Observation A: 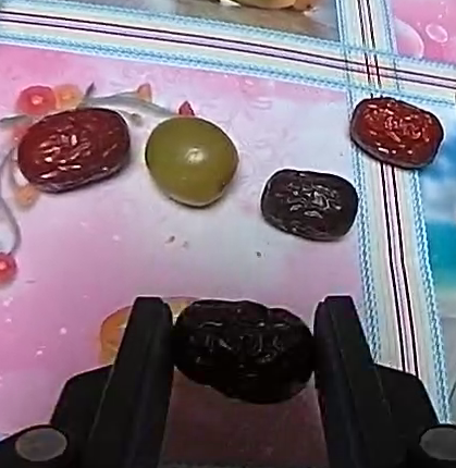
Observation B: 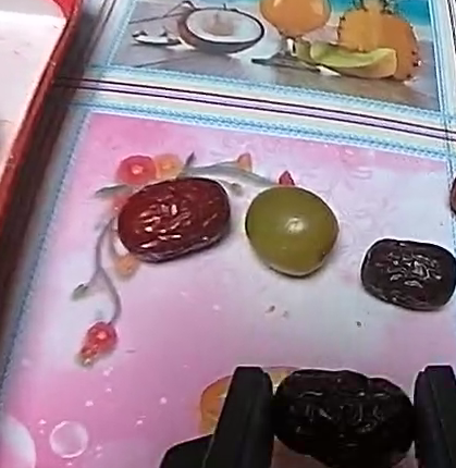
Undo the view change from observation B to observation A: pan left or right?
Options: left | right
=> left
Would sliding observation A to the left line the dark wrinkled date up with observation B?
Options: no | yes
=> no
